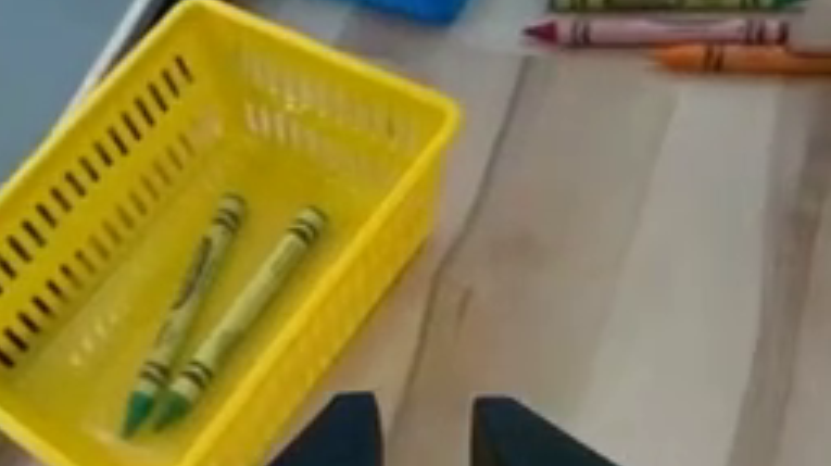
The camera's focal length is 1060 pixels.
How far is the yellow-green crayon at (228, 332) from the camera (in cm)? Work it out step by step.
True size ~ 8.8 cm
Edges: (160, 424), (318, 213)
Size in pixels = sqrt((318 - 160)**2 + (424 - 213)**2) = 264 px
Distance from the camera = focal length * true size / size in pixels = 1060 * 8.8 / 264 = 35.3 cm
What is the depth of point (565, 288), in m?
0.34
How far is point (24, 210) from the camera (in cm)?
33.5
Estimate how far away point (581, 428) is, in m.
0.31
